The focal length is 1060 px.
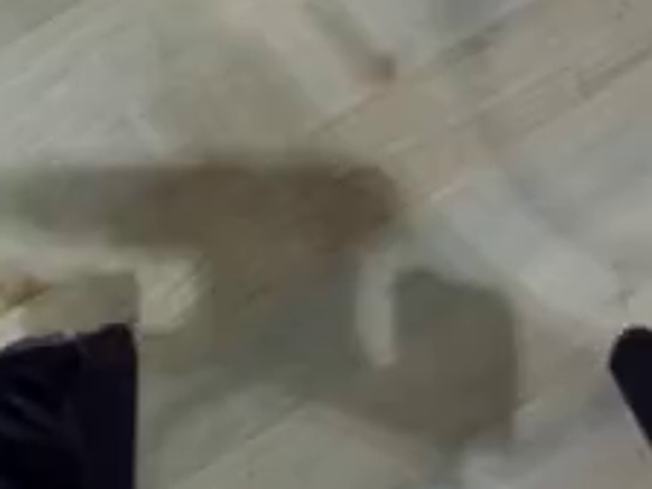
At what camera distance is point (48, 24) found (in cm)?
40.9

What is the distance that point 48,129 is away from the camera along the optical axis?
0.41 meters

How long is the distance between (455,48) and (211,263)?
0.426 feet

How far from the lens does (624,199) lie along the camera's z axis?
17.72 inches

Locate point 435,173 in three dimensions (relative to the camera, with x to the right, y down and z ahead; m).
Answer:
(0.042, -0.028, 0.436)

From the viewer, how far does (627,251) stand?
449mm

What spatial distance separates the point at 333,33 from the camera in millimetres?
431

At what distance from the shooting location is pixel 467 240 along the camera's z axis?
0.44 metres

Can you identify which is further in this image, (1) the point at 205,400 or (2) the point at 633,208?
(2) the point at 633,208

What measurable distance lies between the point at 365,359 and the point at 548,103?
0.13 m

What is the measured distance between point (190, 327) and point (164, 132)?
7.8 centimetres

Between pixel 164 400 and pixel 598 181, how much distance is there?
193 millimetres

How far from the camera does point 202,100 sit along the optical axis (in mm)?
419

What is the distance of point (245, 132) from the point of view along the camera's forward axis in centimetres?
42.2

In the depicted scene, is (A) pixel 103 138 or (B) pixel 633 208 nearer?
(A) pixel 103 138

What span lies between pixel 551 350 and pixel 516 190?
65mm

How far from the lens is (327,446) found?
16.61 inches

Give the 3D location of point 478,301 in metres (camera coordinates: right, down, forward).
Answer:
(0.059, 0.023, 0.437)

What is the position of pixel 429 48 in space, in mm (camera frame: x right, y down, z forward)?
(39, -78, 438)

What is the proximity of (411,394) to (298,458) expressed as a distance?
0.169 ft

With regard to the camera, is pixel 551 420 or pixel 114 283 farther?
pixel 551 420
